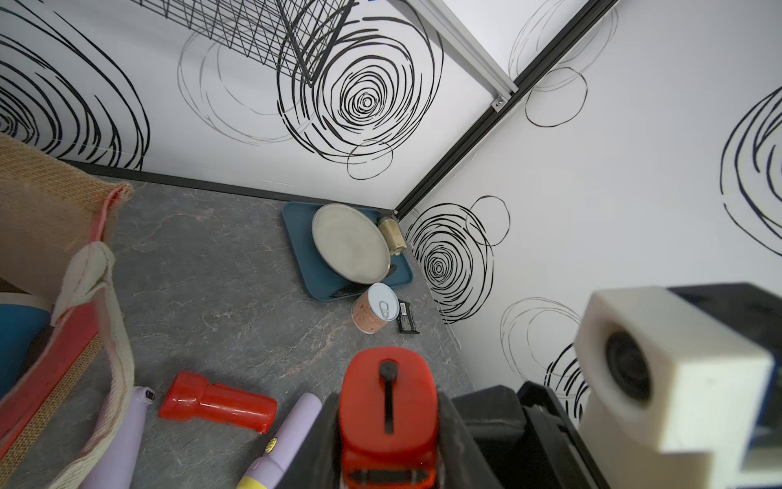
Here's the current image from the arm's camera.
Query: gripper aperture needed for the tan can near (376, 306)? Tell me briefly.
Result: 9.5 centimeters
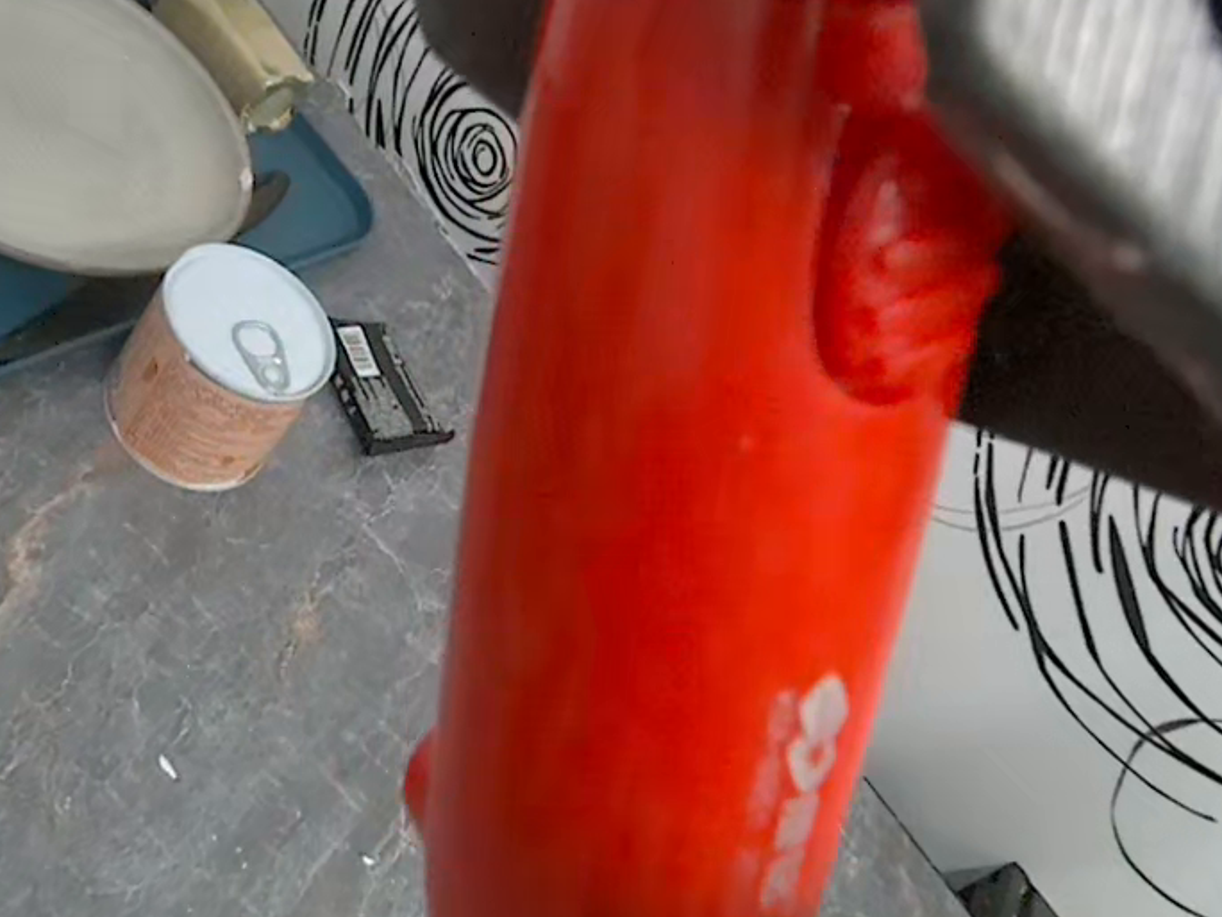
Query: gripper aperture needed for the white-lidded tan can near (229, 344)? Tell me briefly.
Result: 6.8 centimeters
